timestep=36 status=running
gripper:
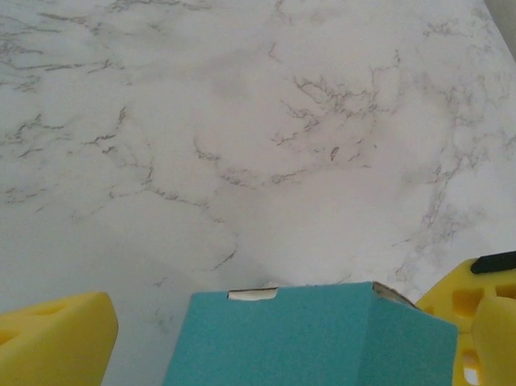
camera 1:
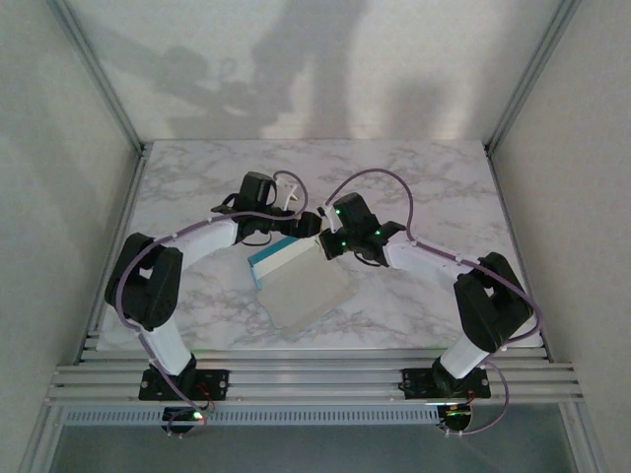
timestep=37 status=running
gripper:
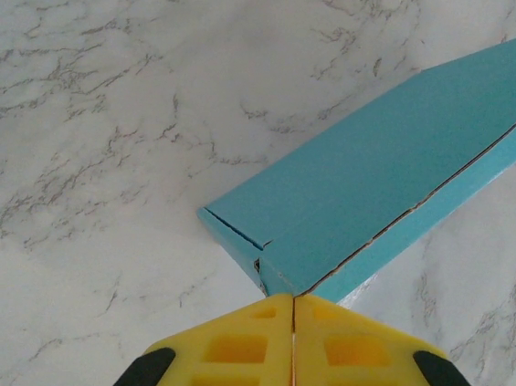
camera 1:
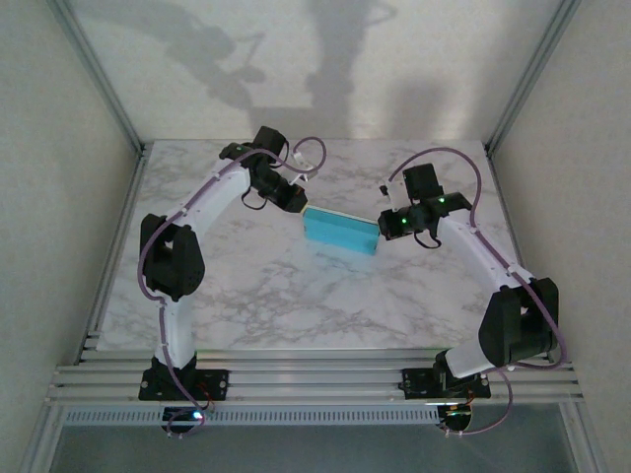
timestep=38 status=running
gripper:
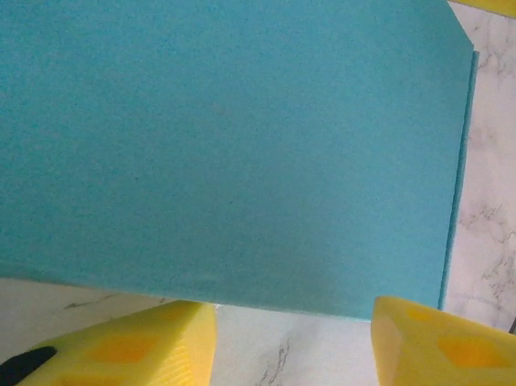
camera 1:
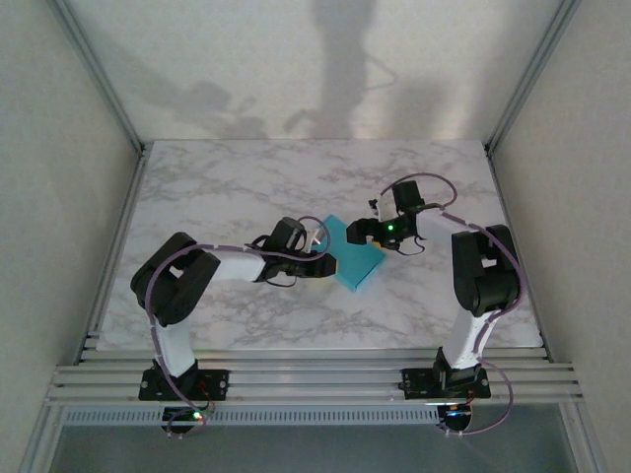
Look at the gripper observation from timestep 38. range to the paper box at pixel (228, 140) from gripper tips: 0.048m
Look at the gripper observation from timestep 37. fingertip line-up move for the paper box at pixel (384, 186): right by 0.032m; up by 0.015m
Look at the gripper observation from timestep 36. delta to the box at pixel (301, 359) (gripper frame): right by 0.002m; down by 0.012m; back by 0.005m
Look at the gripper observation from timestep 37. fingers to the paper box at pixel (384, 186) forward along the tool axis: 0.047m
